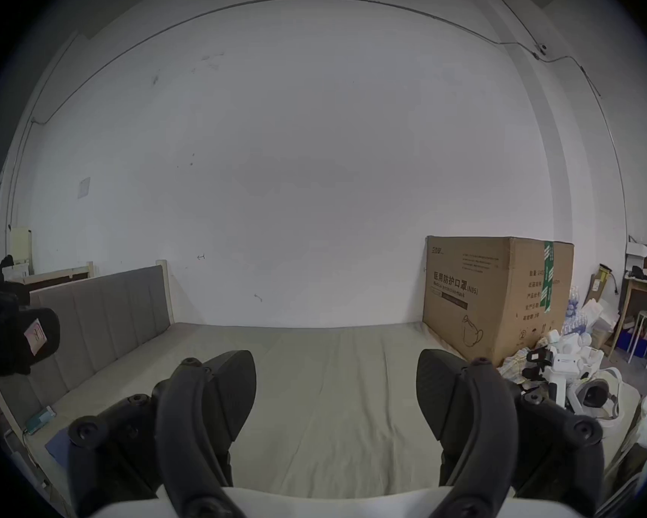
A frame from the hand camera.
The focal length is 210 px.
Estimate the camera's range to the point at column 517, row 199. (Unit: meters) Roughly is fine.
Approx. 1.05 m.
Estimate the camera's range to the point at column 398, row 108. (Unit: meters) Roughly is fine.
Approx. 1.00 m.
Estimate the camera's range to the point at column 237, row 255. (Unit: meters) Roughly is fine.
Approx. 1.08 m.
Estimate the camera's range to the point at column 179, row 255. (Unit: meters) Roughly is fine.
Approx. 1.07 m.
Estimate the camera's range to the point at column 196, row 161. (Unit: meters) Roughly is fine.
Approx. 1.02 m.
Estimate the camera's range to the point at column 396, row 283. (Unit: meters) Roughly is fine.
Approx. 1.11 m.
